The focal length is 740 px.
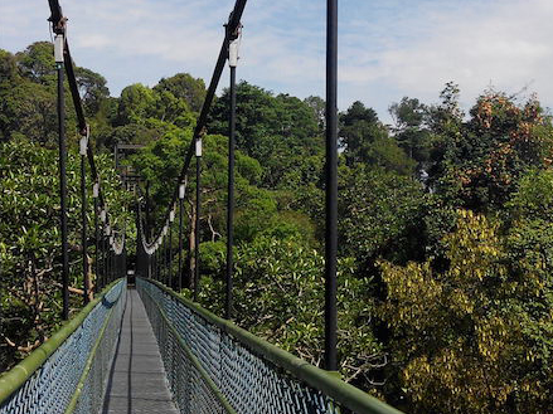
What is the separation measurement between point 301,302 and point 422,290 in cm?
223

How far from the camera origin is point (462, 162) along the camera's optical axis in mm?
19389

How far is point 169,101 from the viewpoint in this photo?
208ft

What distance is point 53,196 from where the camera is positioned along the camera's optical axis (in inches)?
546

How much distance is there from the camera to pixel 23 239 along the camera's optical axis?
1211 cm

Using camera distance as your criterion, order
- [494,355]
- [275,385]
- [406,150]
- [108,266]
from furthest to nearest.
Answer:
[406,150] > [108,266] > [494,355] > [275,385]

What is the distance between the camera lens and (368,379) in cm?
1719

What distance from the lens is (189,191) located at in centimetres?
3022

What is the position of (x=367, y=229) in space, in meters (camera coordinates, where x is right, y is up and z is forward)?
(2.62, -0.66, 22.03)

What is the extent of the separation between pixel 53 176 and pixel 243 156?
15.3 meters

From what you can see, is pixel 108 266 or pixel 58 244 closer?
pixel 58 244

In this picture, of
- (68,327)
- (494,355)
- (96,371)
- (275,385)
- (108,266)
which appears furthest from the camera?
(108,266)

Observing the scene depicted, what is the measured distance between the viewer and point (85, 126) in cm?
1024

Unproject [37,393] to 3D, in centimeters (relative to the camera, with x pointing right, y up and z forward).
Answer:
(-72, -56, 215)

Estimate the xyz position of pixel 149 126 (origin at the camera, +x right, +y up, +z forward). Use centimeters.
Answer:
(-964, 610, 5486)

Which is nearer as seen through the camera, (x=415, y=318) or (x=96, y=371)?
(x=96, y=371)

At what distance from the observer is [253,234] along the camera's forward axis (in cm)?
2465

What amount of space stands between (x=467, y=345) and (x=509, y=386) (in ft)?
4.39

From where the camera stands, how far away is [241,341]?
2.87 m

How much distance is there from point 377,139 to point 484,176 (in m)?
41.5

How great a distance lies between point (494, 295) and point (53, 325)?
7.69 m

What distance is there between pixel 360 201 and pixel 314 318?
1187 cm

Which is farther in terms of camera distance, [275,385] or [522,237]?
[522,237]
